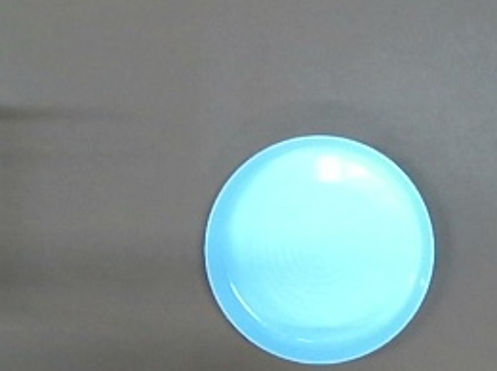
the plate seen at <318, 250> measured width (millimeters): 186
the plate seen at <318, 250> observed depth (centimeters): 60.7
